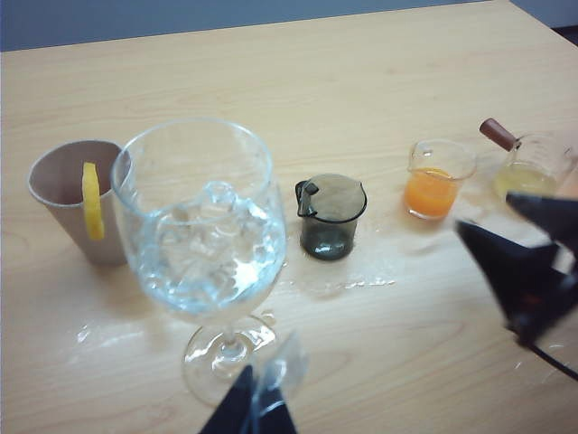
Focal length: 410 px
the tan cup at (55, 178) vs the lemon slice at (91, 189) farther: tan cup
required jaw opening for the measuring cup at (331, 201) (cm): 4.9
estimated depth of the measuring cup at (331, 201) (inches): 14.1
